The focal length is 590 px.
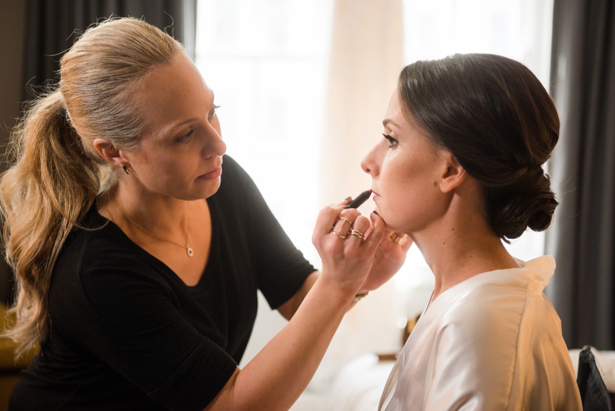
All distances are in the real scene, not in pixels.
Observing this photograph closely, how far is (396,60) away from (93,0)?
1.54 m

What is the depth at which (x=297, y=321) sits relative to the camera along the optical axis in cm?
113

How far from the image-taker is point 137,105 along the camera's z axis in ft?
3.80

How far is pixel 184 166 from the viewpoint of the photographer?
47.4 inches

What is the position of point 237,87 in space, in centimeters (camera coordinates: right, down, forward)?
(-38, -63, 315)

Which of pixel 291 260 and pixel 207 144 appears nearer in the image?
pixel 207 144

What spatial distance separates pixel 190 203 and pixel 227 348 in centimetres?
37

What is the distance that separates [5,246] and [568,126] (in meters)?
2.71

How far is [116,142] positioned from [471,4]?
8.36ft

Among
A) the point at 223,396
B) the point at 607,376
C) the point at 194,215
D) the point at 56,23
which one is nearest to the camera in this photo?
the point at 223,396

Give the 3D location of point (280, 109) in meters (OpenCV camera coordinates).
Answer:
(-0.15, -0.52, 3.19)

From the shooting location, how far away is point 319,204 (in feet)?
10.2

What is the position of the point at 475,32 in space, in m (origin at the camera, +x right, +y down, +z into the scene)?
(0.92, -0.94, 3.20)

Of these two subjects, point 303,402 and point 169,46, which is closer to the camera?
point 169,46

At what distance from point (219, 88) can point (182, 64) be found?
1984 millimetres

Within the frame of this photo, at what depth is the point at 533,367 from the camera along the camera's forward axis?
2.97 ft

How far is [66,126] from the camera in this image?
1.33 meters

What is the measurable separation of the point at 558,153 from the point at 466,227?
230 centimetres

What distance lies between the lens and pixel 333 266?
43.9 inches

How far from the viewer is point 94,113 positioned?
1210 millimetres

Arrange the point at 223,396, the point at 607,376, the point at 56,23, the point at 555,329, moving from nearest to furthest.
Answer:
1. the point at 555,329
2. the point at 223,396
3. the point at 607,376
4. the point at 56,23

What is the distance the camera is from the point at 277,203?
3229 mm

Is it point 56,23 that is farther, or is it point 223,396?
point 56,23
